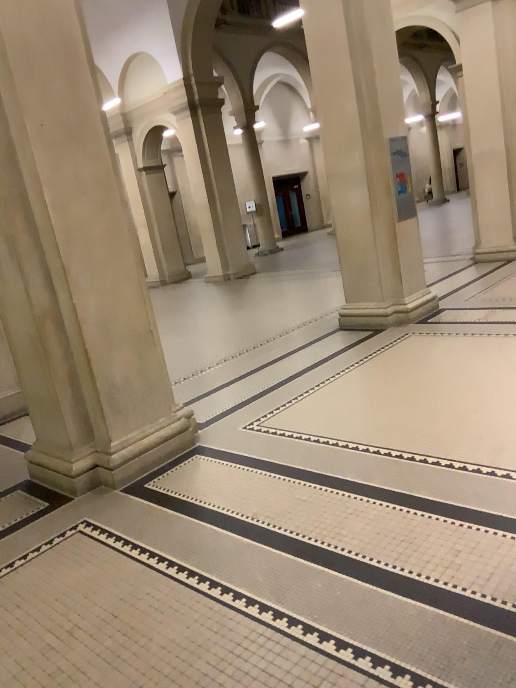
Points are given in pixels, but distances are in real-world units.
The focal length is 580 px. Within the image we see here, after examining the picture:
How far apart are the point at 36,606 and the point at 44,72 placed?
3.03m

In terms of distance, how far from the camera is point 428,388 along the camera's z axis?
14.7 ft

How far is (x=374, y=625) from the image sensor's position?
2.24 meters

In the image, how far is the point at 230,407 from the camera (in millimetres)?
4830

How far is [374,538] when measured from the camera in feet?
9.13

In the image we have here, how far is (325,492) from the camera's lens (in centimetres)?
331

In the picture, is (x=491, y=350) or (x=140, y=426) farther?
(x=491, y=350)

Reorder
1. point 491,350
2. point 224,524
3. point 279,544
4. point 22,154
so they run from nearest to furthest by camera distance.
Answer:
point 279,544 → point 224,524 → point 22,154 → point 491,350

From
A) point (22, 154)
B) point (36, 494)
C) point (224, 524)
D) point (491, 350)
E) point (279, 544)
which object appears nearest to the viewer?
point (279, 544)

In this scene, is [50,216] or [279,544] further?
[50,216]

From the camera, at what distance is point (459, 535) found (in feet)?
8.79

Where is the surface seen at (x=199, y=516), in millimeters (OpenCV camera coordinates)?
(-330, 981, 3296)

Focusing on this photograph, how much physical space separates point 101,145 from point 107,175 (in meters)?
0.20

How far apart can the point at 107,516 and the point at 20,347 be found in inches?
54.1

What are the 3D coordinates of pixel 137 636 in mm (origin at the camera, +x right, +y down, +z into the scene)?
(-508, 1230, 2443)

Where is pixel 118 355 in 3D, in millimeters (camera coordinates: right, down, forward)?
(-971, 82, 4010)

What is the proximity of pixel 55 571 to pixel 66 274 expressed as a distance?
5.88 feet

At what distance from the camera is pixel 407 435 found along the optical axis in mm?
3827

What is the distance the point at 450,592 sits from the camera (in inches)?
91.8

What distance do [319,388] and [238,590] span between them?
253 centimetres

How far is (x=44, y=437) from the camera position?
410cm

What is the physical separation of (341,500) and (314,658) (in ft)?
3.65

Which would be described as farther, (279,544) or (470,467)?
(470,467)
